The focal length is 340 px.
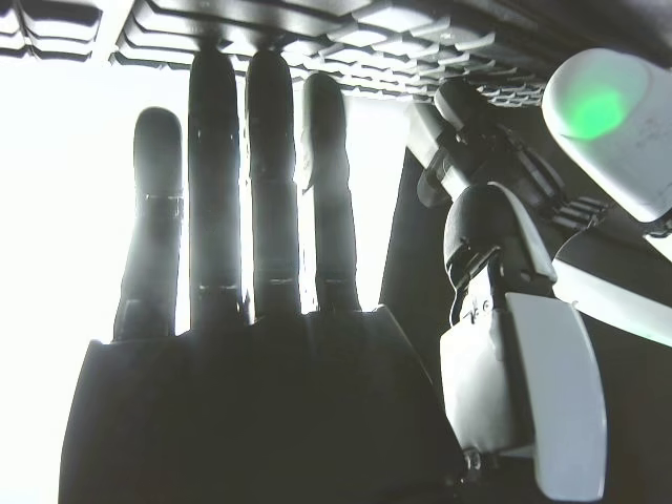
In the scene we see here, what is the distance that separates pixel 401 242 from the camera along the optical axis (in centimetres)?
52.1
